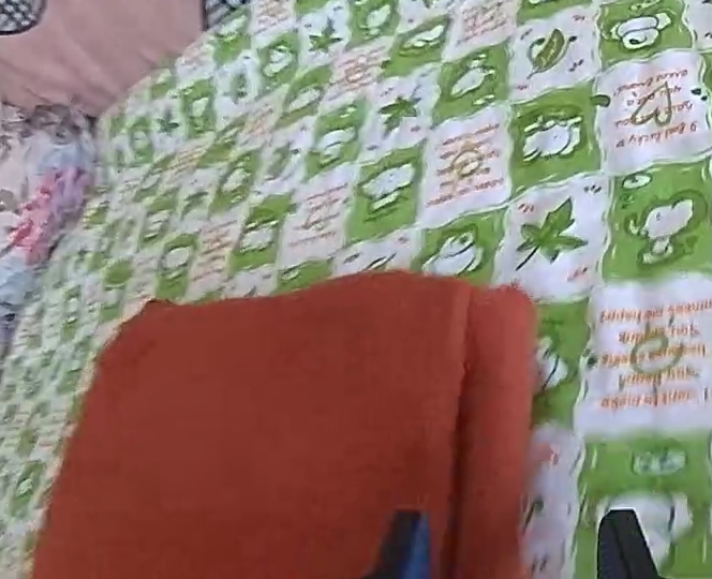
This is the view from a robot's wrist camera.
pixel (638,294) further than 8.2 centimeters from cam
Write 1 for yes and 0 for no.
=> 1
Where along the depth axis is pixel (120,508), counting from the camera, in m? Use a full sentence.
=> The distance from the camera to pixel (120,508) is 0.24 meters.
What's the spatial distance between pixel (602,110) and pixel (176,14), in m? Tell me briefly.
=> Straight-line distance, pixel (602,110) to pixel (176,14): 0.40 meters.
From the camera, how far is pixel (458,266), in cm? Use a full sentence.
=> The range from the camera to pixel (458,266) is 25 centimeters.
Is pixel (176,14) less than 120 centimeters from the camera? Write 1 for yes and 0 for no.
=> 1
